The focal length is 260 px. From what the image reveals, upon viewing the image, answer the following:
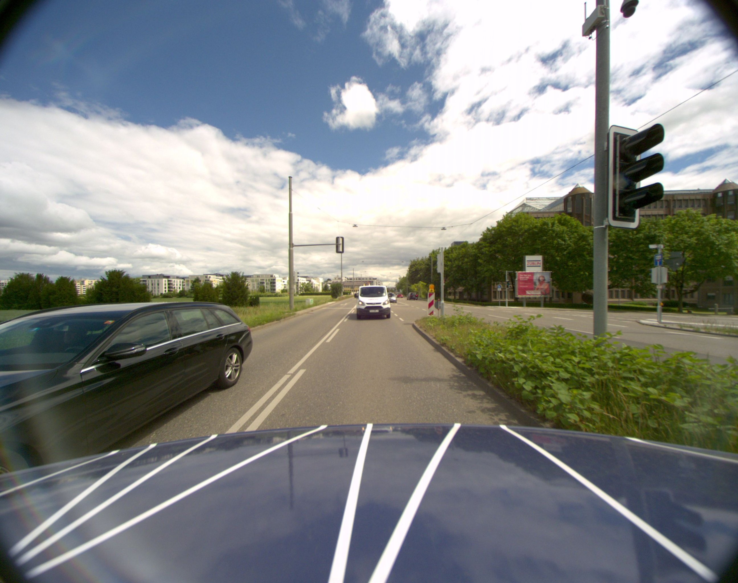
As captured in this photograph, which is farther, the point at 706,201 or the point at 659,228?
the point at 706,201

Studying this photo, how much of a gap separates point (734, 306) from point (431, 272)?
154 feet

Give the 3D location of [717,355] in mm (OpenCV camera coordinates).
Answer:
(8607, 1520, 6429)

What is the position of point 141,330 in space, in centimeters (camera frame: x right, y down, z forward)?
(-263, 42, 298)

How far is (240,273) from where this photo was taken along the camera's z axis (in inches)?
1314

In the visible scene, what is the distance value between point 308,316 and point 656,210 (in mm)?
75385

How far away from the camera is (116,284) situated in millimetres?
33677

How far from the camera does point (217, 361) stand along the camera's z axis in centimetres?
402

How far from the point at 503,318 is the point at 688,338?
714 cm

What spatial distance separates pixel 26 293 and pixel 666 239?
77679 mm

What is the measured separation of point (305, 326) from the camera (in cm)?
1284

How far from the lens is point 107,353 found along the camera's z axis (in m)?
2.59

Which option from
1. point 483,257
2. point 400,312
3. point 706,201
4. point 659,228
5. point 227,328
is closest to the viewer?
point 227,328

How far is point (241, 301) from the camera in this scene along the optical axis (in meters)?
32.8

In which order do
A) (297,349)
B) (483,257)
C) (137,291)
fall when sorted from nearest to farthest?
(297,349) → (137,291) → (483,257)

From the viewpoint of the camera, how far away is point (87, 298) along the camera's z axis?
32.9 meters

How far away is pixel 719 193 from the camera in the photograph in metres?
52.3

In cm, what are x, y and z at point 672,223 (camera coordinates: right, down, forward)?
(3558, -835, 3050)

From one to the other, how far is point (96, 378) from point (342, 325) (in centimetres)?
1093

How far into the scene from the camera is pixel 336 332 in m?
10.8

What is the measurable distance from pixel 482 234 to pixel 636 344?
136 ft

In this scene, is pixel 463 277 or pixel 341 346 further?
pixel 463 277

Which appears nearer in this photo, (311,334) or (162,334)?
(162,334)
